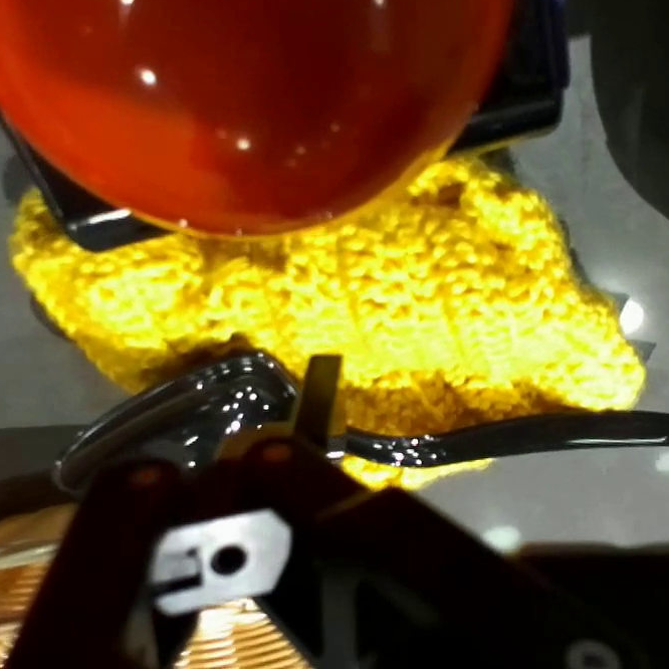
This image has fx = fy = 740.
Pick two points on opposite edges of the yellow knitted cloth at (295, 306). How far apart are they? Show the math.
Actual size ≈ 15.8 cm
Endpoints: (58, 325), (586, 285)
Apparent size = √((586 - 58)² + (325 - 285)²) = 530 px
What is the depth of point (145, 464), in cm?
10.7
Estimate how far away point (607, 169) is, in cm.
25.1
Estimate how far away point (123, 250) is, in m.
0.198
